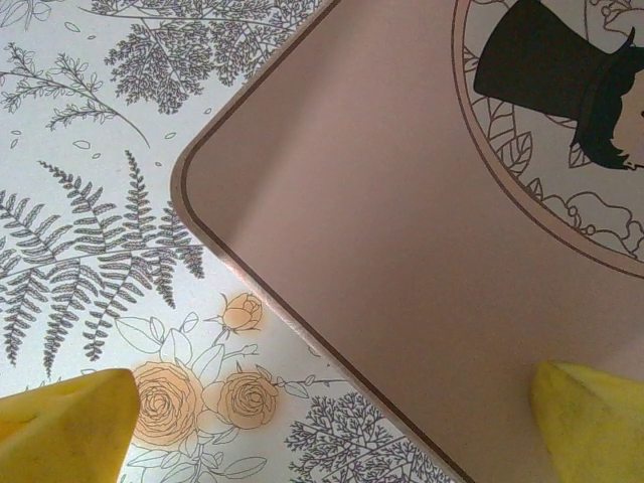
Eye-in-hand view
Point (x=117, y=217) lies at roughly 18.7 cm from the camera.
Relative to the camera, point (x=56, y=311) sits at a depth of 18.6 cm.
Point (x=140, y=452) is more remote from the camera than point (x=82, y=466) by 10.5 cm.
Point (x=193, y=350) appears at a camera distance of 18.2 cm.
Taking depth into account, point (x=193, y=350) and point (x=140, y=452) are 5.3 cm apart.
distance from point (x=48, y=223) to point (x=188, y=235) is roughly 7.0 cm
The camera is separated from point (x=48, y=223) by 18.8 cm.
